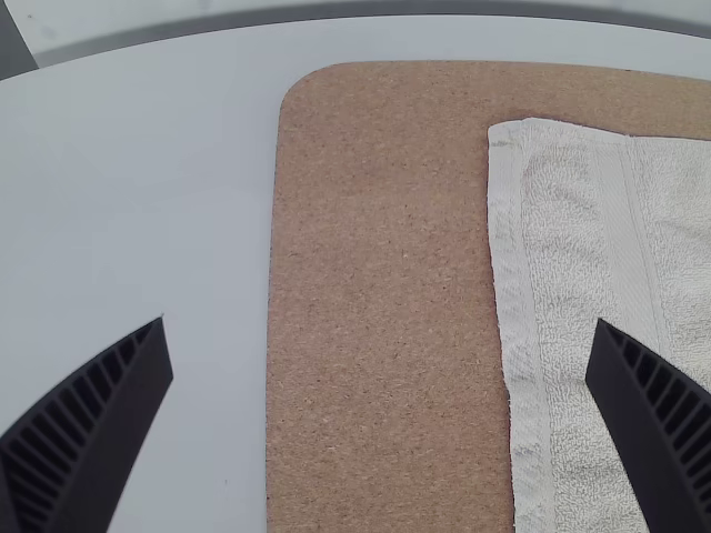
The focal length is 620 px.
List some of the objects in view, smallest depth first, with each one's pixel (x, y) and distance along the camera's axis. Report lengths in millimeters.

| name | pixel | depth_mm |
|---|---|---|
| brown cork mat | [388, 411] | 264 |
| white towel | [586, 224] | 299 |

